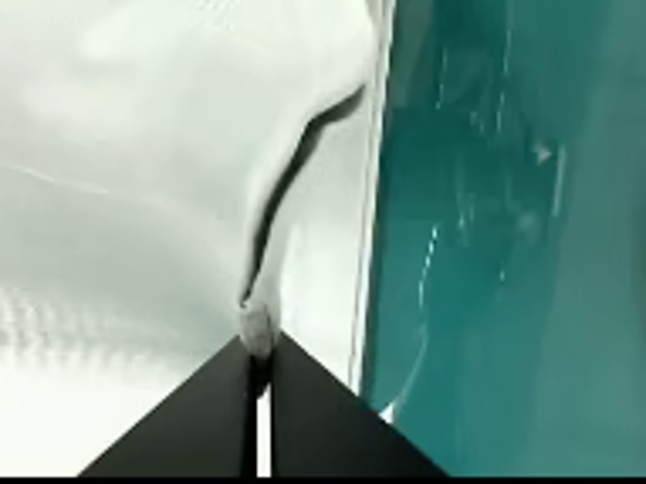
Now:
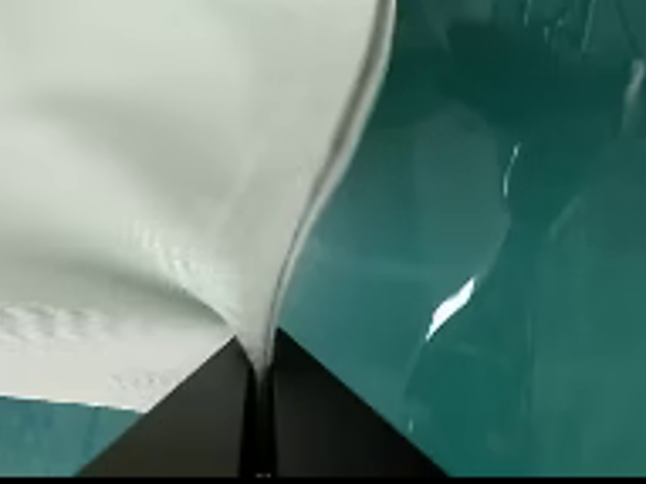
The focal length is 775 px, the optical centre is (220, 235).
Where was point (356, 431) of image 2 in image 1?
on the gripper
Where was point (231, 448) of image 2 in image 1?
on the gripper
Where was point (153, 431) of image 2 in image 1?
on the gripper
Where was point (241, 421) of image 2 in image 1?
on the gripper
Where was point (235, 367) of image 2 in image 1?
on the gripper
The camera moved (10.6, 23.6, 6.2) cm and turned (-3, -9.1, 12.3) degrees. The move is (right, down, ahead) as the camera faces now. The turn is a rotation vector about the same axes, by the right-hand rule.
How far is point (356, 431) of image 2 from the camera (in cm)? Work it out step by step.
In image 1: it moves with the camera, so can't triangulate
Depth by eye: about 12.0 cm
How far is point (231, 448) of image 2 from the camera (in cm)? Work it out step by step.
In image 1: it moves with the camera, so can't triangulate
Depth by eye: about 11.1 cm
